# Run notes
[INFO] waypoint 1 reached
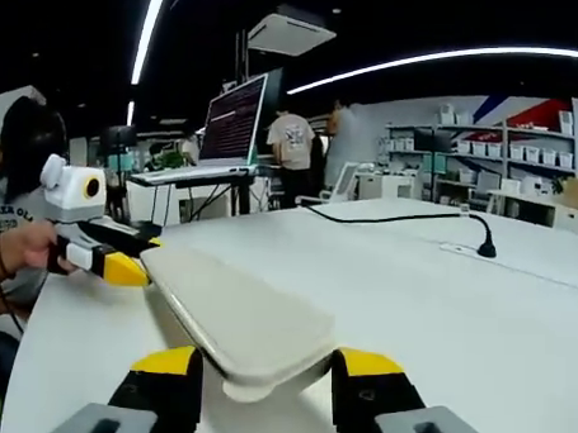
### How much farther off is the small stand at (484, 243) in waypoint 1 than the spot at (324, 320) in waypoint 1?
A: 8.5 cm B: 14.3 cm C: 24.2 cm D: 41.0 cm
C

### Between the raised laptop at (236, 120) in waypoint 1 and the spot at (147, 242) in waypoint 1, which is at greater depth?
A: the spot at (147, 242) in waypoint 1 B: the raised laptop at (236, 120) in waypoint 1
B

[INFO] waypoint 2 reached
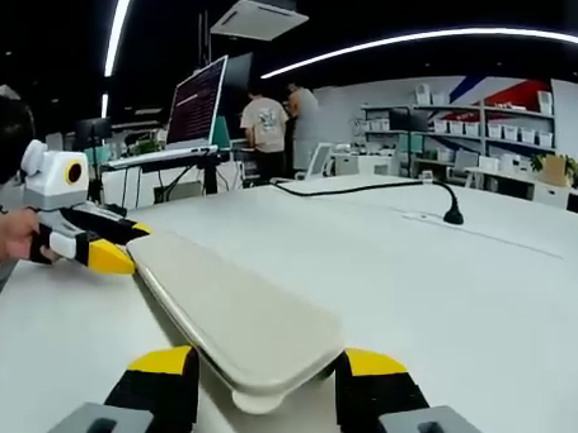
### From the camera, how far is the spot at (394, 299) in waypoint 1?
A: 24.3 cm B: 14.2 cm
A

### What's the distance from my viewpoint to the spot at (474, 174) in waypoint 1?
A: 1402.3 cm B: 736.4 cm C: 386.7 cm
C

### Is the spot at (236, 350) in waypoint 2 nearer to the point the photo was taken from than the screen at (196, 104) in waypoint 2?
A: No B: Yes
B

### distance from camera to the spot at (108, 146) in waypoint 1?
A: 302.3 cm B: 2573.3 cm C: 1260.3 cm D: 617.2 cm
A

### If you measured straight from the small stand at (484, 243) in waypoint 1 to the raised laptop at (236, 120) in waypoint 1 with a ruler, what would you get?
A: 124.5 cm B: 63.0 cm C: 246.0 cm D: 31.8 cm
B

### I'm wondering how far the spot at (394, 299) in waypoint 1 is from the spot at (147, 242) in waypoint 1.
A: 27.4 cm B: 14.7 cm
A

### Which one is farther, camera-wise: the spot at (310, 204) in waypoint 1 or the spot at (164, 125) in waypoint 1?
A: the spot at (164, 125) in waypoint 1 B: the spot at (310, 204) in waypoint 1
A

